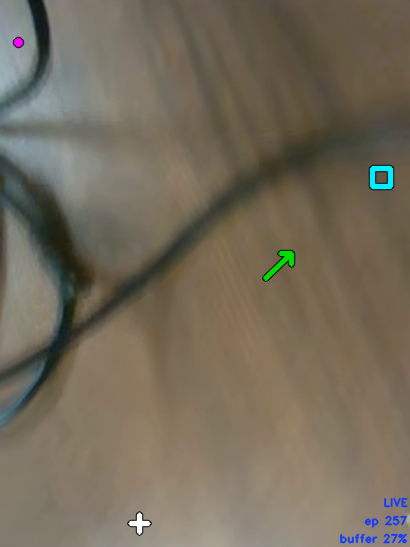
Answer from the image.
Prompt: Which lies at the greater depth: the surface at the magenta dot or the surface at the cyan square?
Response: Measured from the camera, the farther of the surface at the magenta dot and the surface at the cyan square is the surface at the magenta dot.

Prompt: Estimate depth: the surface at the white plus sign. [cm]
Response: The surface at the white plus sign sits 21.5 centimeters from the camera.

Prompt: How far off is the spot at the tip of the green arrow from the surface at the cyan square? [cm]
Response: The distance from the surface at the cyan square to the spot at the tip of the green arrow is 4.2 centimeters.

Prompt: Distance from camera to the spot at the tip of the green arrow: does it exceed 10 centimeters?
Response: yep

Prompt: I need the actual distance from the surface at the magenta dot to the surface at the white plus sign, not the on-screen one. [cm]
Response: Going straight from the surface at the magenta dot to the surface at the white plus sign covers 22.1 centimeters.

